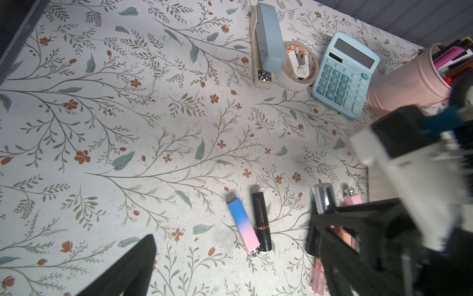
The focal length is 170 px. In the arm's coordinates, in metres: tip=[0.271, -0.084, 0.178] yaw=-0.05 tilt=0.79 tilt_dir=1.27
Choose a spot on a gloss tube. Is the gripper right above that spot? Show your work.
Gloss tube: at (244, 225)
Where the gripper would land: (209, 216)
Gap right in the image ~ 0.049 m
Gap up in the image ~ -0.011 m
Image right, in the arm's axes = (cos(yaw), sin(yaw)) = (cos(-0.05), sin(-0.05)) = (0.999, -0.050)
Image up, in the arm's axes = (-sin(yaw), cos(yaw)) = (0.050, 0.999)
Move = gap right * image right + gap up * image up = 0.049 * (0.999, -0.050) + (-0.011) * (0.050, 0.999) = (0.048, -0.013) m
Goal = tip + move = (0.271, -0.084) + (0.048, -0.013) = (0.319, -0.097) m
Length of the move = sqrt(0.048**2 + (-0.013)**2) = 0.050 m
Lined up (within 0.02 m)? 0.050 >= 0.02, so no
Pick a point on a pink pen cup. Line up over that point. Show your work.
Pink pen cup: at (414, 84)
Where the gripper would land: (209, 216)
Gap right in the image ~ 0.356 m
Gap up in the image ~ 0.212 m
Image right, in the arm's axes = (cos(yaw), sin(yaw)) = (cos(-0.05), sin(-0.05)) = (0.999, -0.050)
Image up, in the arm's axes = (-sin(yaw), cos(yaw)) = (0.050, 0.999)
Move = gap right * image right + gap up * image up = 0.356 * (0.999, -0.050) + 0.212 * (0.050, 0.999) = (0.366, 0.194) m
Goal = tip + move = (0.271, -0.084) + (0.366, 0.194) = (0.637, 0.110) m
Length of the move = sqrt(0.366**2 + 0.194**2) = 0.414 m
Lined up before the move (within 0.02 m)? 0.414 >= 0.02, so no
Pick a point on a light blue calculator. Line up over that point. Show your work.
Light blue calculator: at (348, 61)
Where the gripper would land: (209, 216)
Gap right in the image ~ 0.284 m
Gap up in the image ~ 0.293 m
Image right, in the arm's axes = (cos(yaw), sin(yaw)) = (cos(-0.05), sin(-0.05)) = (0.999, -0.050)
Image up, in the arm's axes = (-sin(yaw), cos(yaw)) = (0.050, 0.999)
Move = gap right * image right + gap up * image up = 0.284 * (0.999, -0.050) + 0.293 * (0.050, 0.999) = (0.298, 0.279) m
Goal = tip + move = (0.271, -0.084) + (0.298, 0.279) = (0.569, 0.195) m
Length of the move = sqrt(0.298**2 + 0.279**2) = 0.408 m
Lined up before the move (within 0.02 m)? 0.408 >= 0.02, so no
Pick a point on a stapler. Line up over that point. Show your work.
Stapler: at (268, 53)
Where the gripper would land: (209, 216)
Gap right in the image ~ 0.077 m
Gap up in the image ~ 0.231 m
Image right, in the arm's axes = (cos(yaw), sin(yaw)) = (cos(-0.05), sin(-0.05)) = (0.999, -0.050)
Image up, in the arm's axes = (-sin(yaw), cos(yaw)) = (0.050, 0.999)
Move = gap right * image right + gap up * image up = 0.077 * (0.999, -0.050) + 0.231 * (0.050, 0.999) = (0.088, 0.227) m
Goal = tip + move = (0.271, -0.084) + (0.088, 0.227) = (0.359, 0.143) m
Length of the move = sqrt(0.088**2 + 0.227**2) = 0.243 m
Lined up before the move (within 0.02 m)? 0.243 >= 0.02, so no
